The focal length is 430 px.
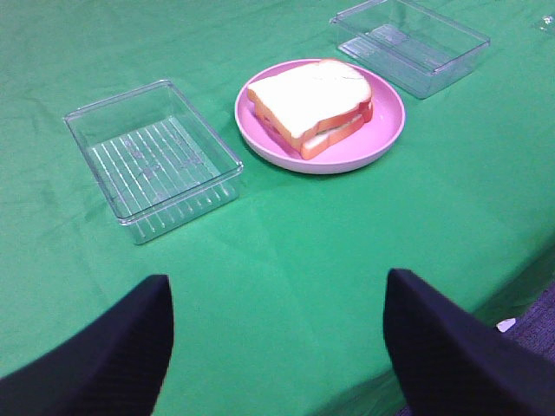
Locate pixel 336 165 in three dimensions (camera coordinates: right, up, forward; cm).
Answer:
(6.8, 2.6, 47.1)

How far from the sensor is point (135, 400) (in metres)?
0.093

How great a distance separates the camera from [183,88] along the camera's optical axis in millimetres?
615

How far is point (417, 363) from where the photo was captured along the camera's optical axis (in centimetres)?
9.9

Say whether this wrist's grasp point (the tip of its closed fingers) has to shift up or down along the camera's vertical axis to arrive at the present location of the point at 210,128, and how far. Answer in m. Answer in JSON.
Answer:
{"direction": "up", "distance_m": 0.100}

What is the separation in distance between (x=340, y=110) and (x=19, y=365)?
1.318 feet

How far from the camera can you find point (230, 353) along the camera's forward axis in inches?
14.25

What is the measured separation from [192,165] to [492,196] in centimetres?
34.3

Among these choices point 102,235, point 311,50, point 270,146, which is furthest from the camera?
point 311,50

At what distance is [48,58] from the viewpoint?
67.2 cm

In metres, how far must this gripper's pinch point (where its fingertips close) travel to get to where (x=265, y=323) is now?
0.273

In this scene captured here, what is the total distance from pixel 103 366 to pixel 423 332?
6.5cm

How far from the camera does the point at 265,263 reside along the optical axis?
42.0cm

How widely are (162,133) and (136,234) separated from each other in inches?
6.53

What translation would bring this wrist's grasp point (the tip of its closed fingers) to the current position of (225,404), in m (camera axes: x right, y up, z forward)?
(-0.039, -0.136, 0.215)

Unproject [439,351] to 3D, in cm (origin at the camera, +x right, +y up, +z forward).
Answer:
(3.3, -3.3, 8.8)

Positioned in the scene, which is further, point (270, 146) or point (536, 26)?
point (536, 26)

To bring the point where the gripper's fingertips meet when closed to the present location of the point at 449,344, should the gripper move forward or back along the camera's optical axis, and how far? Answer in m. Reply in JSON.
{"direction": "back", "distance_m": 0.038}

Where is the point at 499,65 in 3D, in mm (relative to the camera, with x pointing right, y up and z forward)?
(337, 186, 649)

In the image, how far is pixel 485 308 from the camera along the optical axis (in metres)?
0.413

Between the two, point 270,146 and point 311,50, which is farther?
point 311,50

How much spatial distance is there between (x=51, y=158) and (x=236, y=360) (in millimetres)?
340

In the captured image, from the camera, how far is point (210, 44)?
69.7 centimetres

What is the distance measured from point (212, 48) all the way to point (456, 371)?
67.5 cm

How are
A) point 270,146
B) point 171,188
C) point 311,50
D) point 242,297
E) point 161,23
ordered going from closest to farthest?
point 242,297 < point 171,188 < point 270,146 < point 311,50 < point 161,23

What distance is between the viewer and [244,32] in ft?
2.368

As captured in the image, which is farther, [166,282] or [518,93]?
[518,93]
